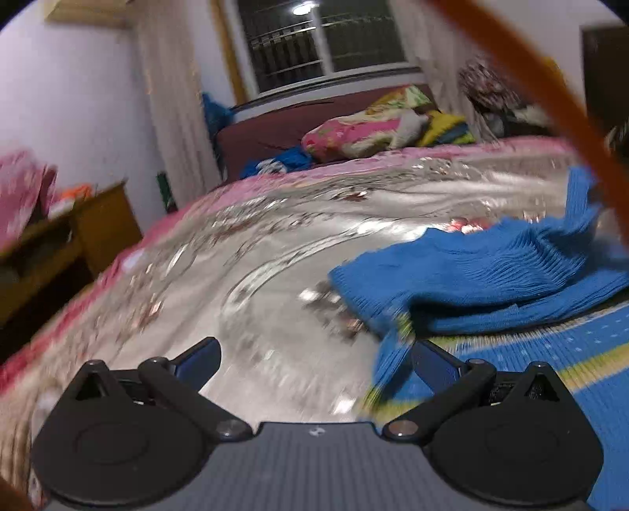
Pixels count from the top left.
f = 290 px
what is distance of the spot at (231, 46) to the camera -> 1.80 m.
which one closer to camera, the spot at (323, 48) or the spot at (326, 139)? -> The spot at (326, 139).
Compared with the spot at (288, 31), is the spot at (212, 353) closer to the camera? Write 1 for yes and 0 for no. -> 1
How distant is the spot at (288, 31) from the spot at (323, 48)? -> 0.37 m.
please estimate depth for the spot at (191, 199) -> 2.03 m.
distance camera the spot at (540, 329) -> 0.18 m.
